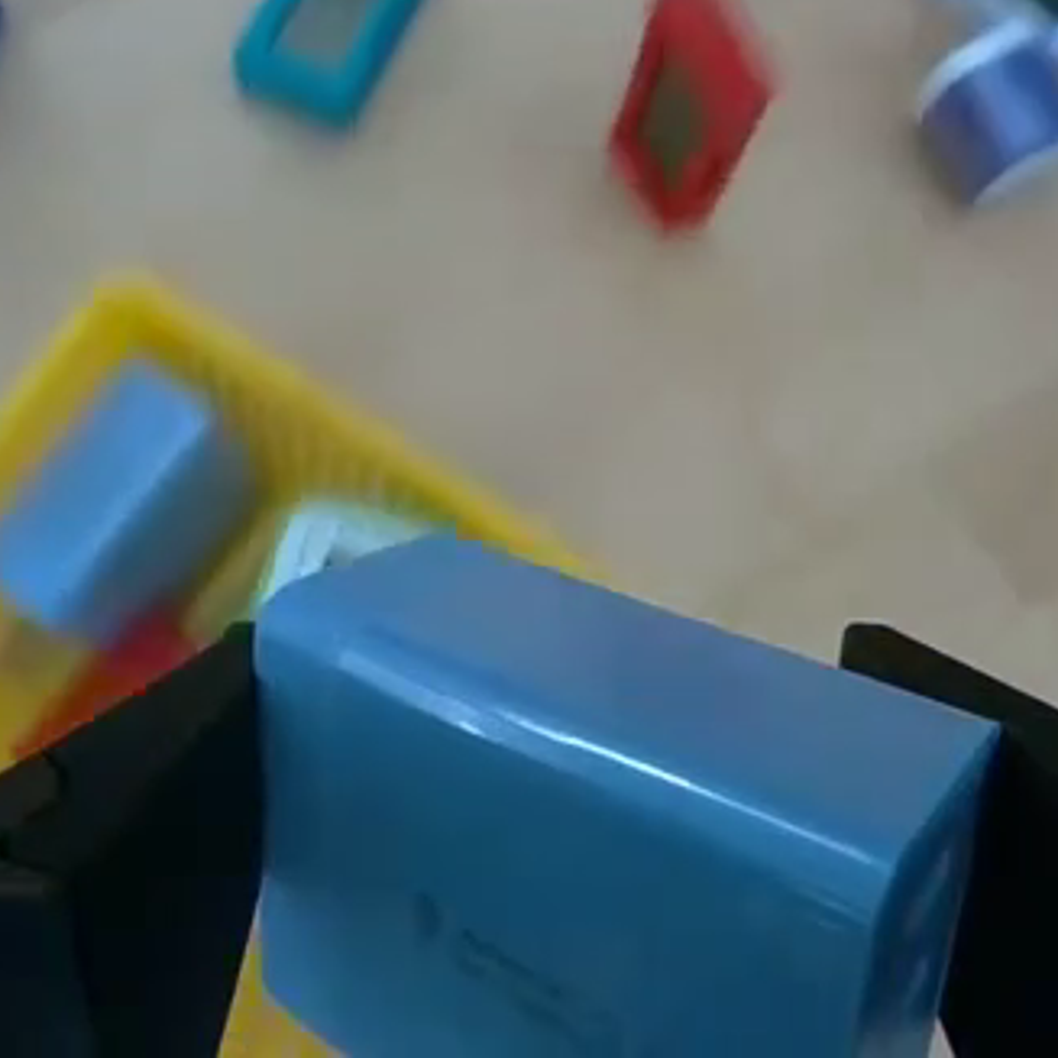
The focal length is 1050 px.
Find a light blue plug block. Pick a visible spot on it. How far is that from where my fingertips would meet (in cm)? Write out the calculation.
Where the fingertips would meet: pixel (563, 670), depth ≈ 11.0 cm
Light blue plug block: pixel (127, 509), depth ≈ 21.0 cm
Ahead = object depth - fingertip depth = 21.0 - 11.0 = 10.0 cm
Right of the fingertips ≈ -7.8 cm
Down from the fingertips ≈ -1.5 cm
Straight-line distance = √(ahead² + right² + down²) = √(10.0² + (-7.8)² + (-1.5)²) = 12.8 cm
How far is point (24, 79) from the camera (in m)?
0.296
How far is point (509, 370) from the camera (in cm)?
28.2
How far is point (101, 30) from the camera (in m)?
0.301
